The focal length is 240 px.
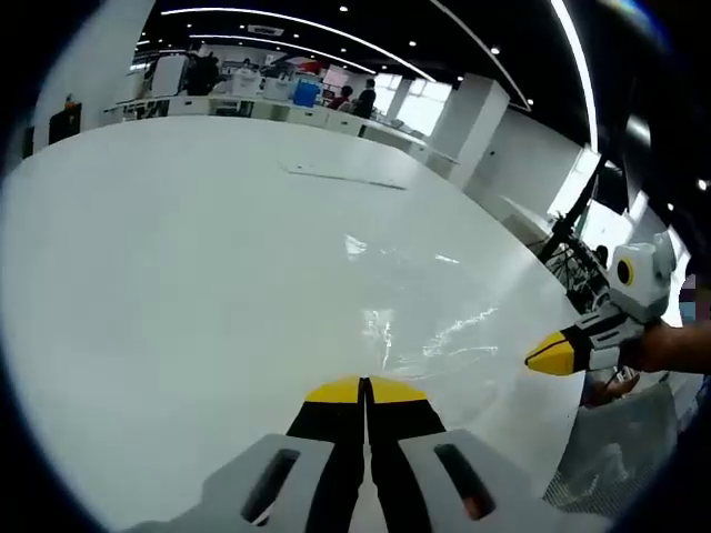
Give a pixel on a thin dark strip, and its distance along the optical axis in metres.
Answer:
(391, 187), 0.532 metres

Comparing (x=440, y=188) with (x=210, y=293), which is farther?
(x=440, y=188)

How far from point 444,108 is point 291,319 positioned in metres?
5.015

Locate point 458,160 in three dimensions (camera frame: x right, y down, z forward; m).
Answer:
(1.641, -1.790, 3.456)

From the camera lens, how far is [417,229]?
39.1 centimetres

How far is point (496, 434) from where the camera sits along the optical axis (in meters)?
0.141

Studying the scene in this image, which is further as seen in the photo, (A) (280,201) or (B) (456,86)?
(B) (456,86)

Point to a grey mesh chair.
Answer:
(622,444)

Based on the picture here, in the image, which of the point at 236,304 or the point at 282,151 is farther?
the point at 282,151

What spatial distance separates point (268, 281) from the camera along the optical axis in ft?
0.636

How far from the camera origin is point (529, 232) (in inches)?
73.80

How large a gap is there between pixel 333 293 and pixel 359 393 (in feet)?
0.424

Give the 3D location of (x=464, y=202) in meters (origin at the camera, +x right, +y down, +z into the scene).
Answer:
(0.358, -0.220, 0.738)

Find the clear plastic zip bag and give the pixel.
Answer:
(434, 330)

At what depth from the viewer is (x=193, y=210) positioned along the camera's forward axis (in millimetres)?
225

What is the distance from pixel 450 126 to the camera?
3490 millimetres

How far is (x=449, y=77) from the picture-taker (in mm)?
3577

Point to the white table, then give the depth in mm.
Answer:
[168,278], 150 mm

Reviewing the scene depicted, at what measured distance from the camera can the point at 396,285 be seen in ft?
0.830

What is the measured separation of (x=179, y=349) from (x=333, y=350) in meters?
0.115

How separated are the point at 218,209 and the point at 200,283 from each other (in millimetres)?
124
